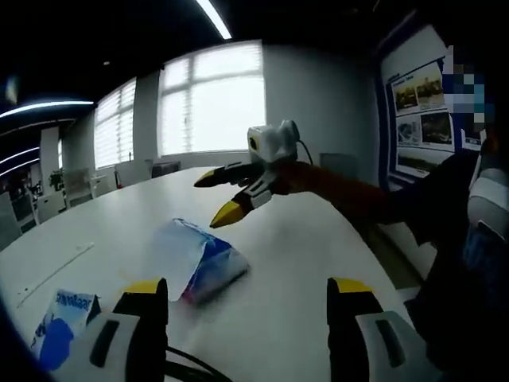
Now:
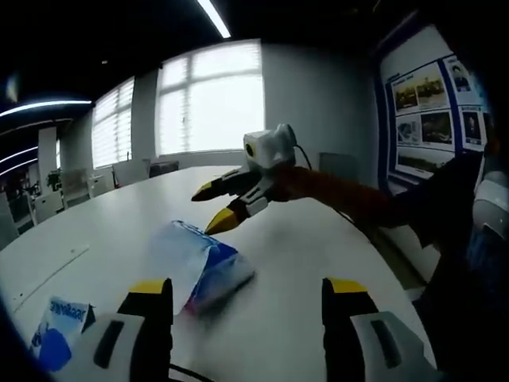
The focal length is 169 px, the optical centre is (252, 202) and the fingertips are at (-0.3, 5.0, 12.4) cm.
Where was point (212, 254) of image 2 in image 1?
[208, 248]
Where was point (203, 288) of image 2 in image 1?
[200, 278]
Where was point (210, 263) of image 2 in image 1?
[206, 256]
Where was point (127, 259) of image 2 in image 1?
[130, 255]
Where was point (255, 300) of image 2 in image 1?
[250, 293]
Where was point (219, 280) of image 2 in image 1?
[215, 272]
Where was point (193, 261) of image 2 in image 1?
[191, 254]
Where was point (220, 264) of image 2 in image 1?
[215, 257]
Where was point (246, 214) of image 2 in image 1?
[251, 207]
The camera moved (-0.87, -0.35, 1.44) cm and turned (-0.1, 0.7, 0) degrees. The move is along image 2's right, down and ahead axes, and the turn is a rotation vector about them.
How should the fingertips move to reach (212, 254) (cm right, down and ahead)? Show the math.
Match in image 1: (208, 248)
Lens distortion: small
Without the rotation = (208, 248) rotated by (0.1, -0.7, 0) degrees = (206, 248)
Parallax in x = 206 − 212 = -6 px, too small to triangulate
Depth ≈ 16.7 cm
Right of the camera ≈ -4.2 cm
Down from the camera ≈ 5.4 cm
Offset = (right, down, depth) − fingertips = (-4.2, 5.4, 16.7) − (-0.3, 5.0, 12.4) = (-3.9, 0.4, 4.3) cm
If I closed now, would that point be between the fingertips? no
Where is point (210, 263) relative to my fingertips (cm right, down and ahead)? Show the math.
Match in image 1: (206, 256)
Lens distortion: small
Without the rotation = (206, 256) rotated by (0.1, -0.7, 0) degrees = (204, 256)
Parallax in y = 256 − 263 = -7 px, too small to triangulate
Depth ≈ 15.9 cm
Right of the camera ≈ -4.3 cm
Down from the camera ≈ 6.2 cm
Offset = (right, down, depth) − fingertips = (-4.3, 6.2, 15.9) − (-0.3, 5.0, 12.4) = (-4.0, 1.2, 3.5) cm
If I closed now, would that point be between the fingertips? no
